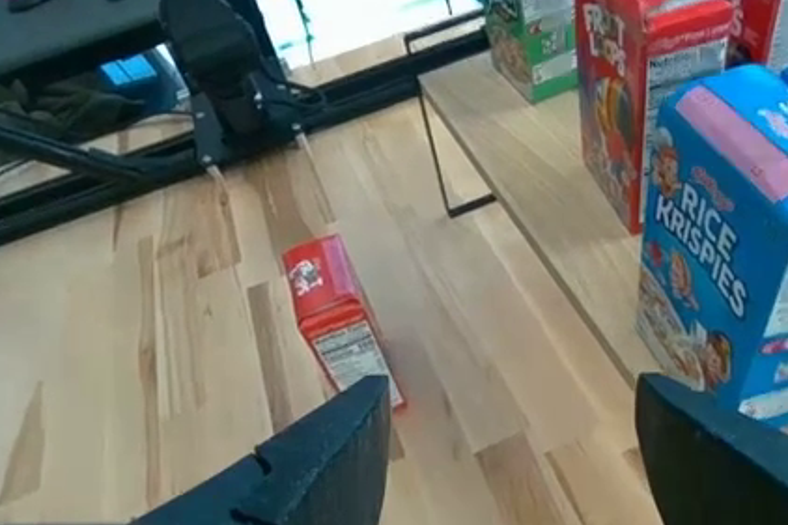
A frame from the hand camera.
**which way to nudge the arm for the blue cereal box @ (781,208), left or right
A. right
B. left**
A. right

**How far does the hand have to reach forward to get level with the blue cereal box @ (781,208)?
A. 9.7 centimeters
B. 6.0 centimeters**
B. 6.0 centimeters

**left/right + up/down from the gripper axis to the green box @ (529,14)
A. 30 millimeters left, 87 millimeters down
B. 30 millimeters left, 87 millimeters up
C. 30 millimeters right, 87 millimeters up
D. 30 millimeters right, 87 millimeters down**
C. 30 millimeters right, 87 millimeters up

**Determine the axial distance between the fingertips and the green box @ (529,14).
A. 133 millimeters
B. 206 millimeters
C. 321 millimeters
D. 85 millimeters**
C. 321 millimeters

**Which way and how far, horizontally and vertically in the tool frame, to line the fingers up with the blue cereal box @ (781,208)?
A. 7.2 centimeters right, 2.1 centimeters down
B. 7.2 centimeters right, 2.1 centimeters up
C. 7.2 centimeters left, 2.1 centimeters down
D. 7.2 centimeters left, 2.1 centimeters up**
B. 7.2 centimeters right, 2.1 centimeters up

